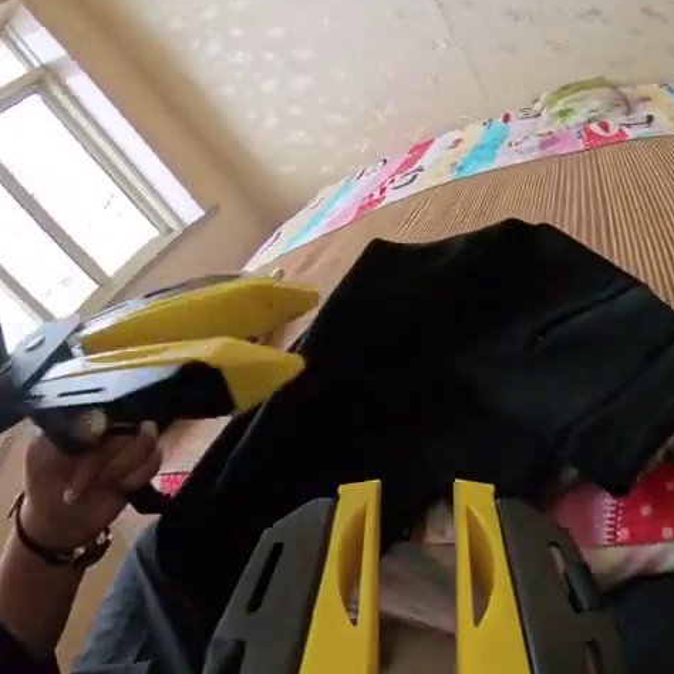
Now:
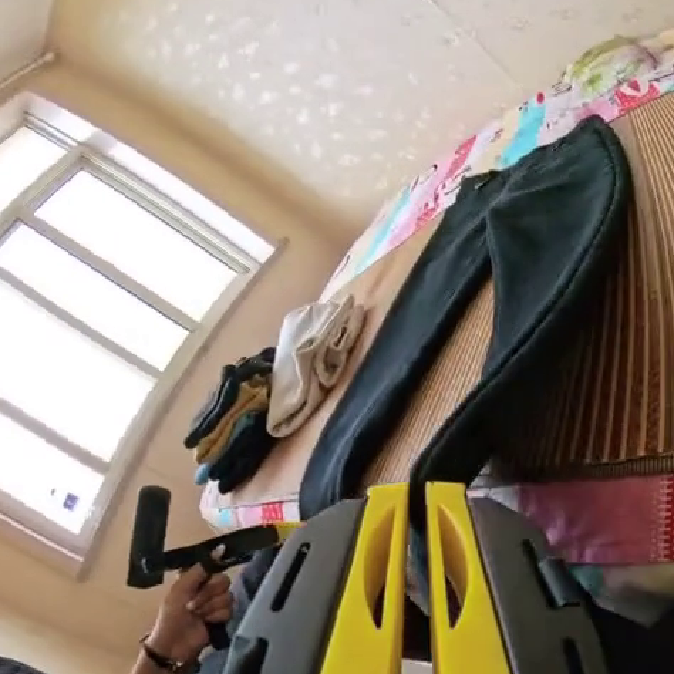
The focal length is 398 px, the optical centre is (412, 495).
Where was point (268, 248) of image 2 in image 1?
[197, 211]
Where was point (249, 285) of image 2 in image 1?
[169, 246]
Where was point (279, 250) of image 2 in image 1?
[207, 216]
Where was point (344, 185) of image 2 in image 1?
[289, 162]
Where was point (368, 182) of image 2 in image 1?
[314, 164]
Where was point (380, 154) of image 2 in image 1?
[333, 138]
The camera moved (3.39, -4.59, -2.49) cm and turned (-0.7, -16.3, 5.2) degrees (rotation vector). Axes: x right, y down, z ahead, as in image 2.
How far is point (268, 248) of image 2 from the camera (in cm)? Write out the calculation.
Match in image 1: (197, 211)
Lens distortion: too large to triangulate
Estimated depth: about 170.5 cm
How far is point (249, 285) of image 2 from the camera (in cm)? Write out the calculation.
Match in image 1: (169, 246)
Lens distortion: too large to triangulate
Estimated depth: about 168.3 cm
